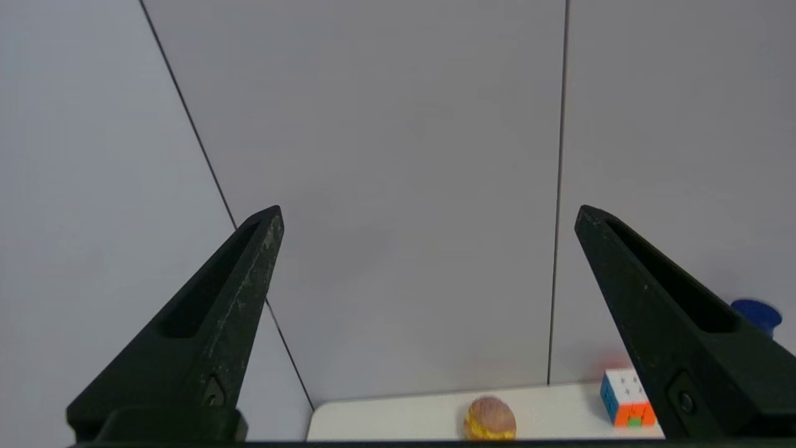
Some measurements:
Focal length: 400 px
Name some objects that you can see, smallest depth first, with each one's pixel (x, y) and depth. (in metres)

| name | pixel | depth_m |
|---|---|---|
| blue cup | [762, 315] | 0.497 |
| rubik's cube | [627, 404] | 0.551 |
| yellow and brown ball | [488, 418] | 0.561 |

